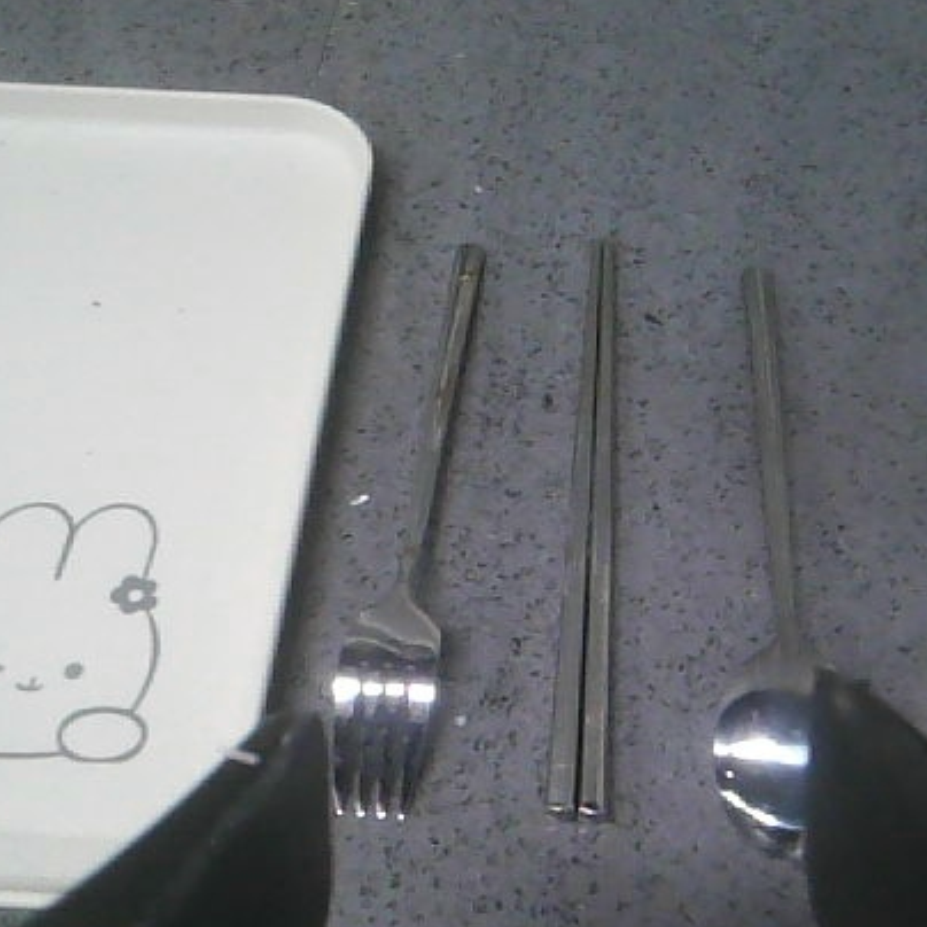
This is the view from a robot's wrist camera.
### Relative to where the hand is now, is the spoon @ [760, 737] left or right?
Right

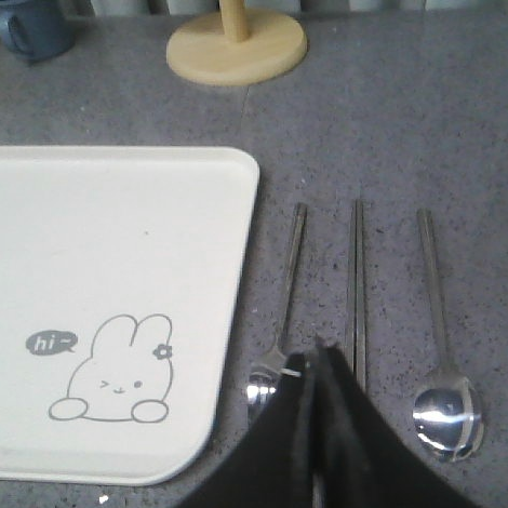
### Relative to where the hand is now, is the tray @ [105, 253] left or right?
Left

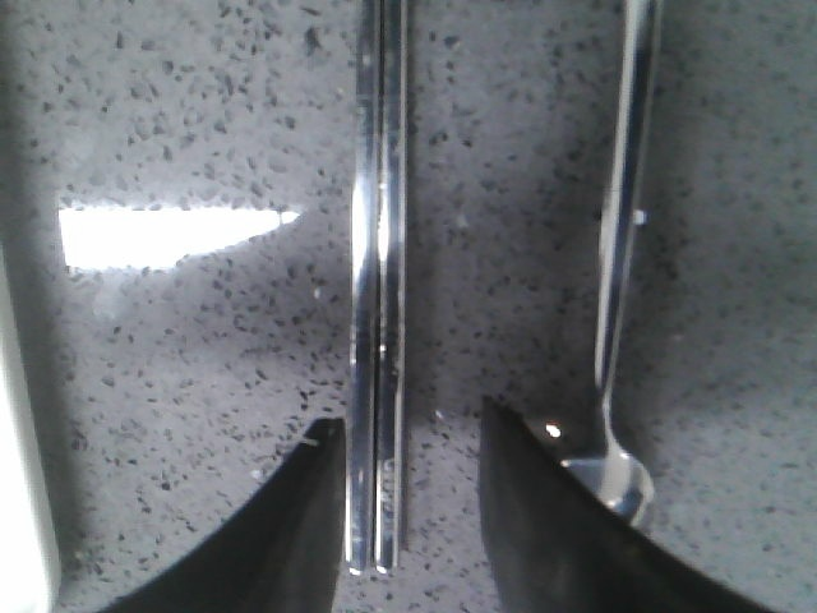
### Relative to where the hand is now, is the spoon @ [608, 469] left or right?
Right

